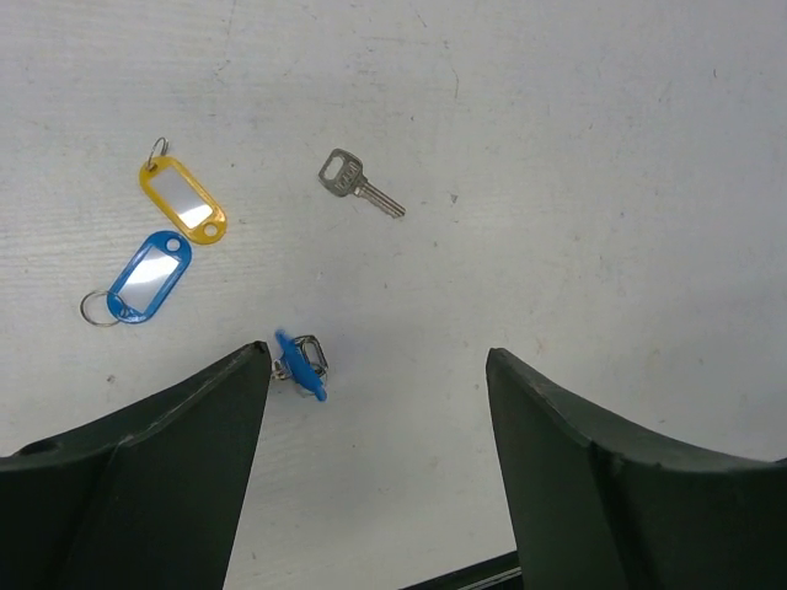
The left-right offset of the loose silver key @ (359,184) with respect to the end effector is 1.4 cm left.
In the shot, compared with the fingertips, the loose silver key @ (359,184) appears higher.
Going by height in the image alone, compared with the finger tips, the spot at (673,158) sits higher.
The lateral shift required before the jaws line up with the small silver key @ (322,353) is 3.2 cm left.
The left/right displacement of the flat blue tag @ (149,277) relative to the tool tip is 11.2 cm left.
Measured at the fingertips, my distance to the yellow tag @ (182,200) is 14.6 cm.
